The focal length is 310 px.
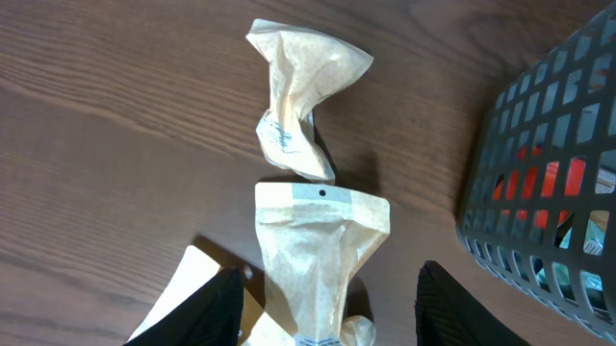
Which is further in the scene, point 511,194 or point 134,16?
point 134,16

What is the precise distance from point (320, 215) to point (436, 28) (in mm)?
285

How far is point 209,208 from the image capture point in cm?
37.2

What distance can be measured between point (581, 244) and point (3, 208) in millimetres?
545

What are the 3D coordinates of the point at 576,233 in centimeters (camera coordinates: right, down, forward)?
(15.0, 3.4, 17.5)

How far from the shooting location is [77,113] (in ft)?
1.24

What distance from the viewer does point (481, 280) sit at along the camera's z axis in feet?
1.23

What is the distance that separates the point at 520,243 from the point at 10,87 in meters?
0.56

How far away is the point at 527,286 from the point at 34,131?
532mm

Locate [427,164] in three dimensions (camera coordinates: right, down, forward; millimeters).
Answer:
(145, -10, 385)

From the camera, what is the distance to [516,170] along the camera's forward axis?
0.26m

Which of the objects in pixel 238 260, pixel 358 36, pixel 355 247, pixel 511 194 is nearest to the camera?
pixel 511 194

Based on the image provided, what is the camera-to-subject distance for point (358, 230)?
33.2 centimetres

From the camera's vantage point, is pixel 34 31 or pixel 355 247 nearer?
pixel 355 247

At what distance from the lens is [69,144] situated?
1.224 feet

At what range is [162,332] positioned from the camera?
66 mm

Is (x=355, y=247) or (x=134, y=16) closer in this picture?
(x=355, y=247)

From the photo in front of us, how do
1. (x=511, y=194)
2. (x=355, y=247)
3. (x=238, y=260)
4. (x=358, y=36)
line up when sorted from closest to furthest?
(x=511, y=194) → (x=355, y=247) → (x=238, y=260) → (x=358, y=36)

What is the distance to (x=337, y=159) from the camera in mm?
382

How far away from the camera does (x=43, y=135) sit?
0.37 m

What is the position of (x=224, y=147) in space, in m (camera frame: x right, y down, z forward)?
(-0.103, -0.031, 0.379)

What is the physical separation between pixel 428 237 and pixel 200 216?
0.901 feet

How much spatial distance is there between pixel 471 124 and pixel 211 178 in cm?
32.9
